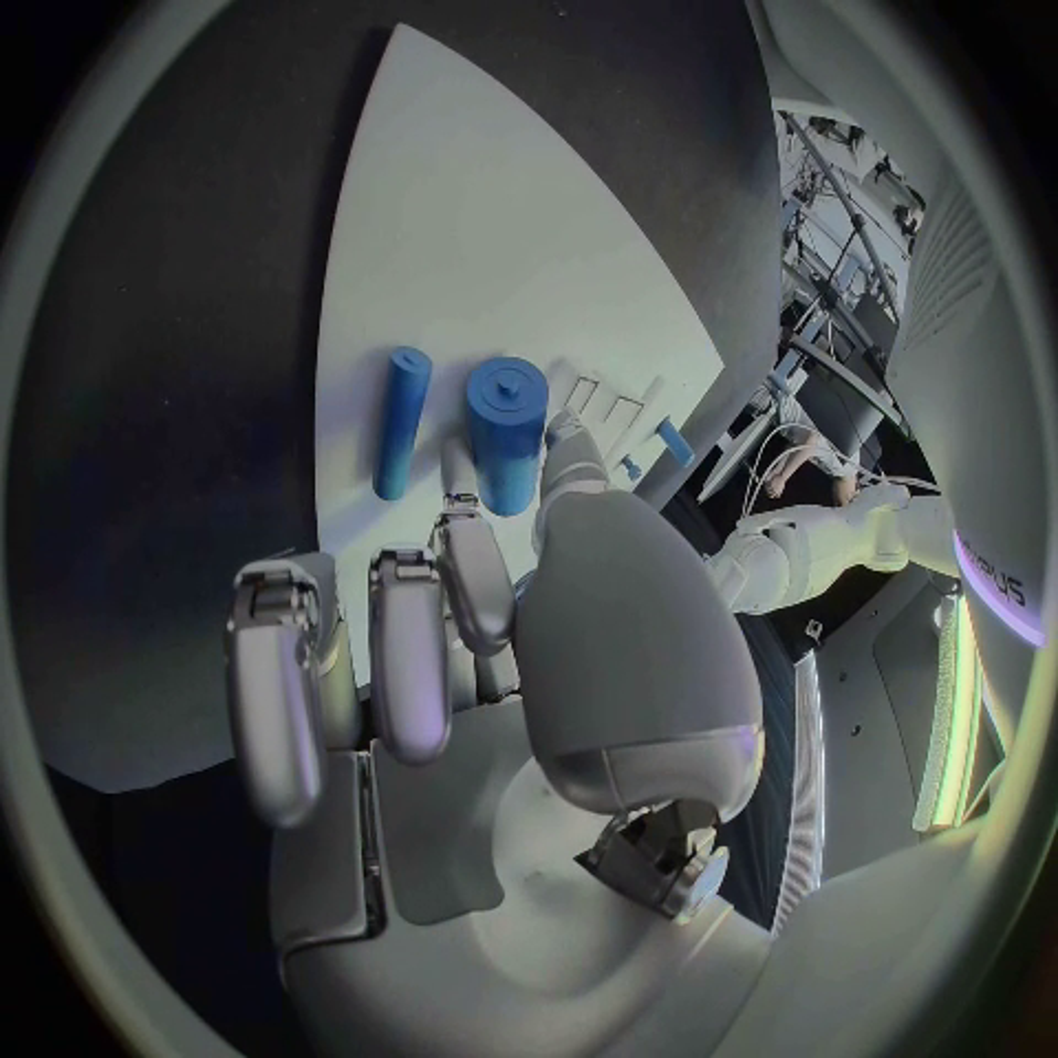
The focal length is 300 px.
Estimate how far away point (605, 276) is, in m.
0.118
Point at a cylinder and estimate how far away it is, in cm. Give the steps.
Position in the image: (505, 395)
Endpoints: (470, 436), (541, 436)
Span in the image = 541 - 470 = 71 px
Real span ≈ 2.8 cm
Distance from the camera = focal length × real span / span in the image = 300 × 2.8 / 71 = 11.8 cm
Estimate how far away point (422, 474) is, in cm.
13.9
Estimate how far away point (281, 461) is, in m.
0.089
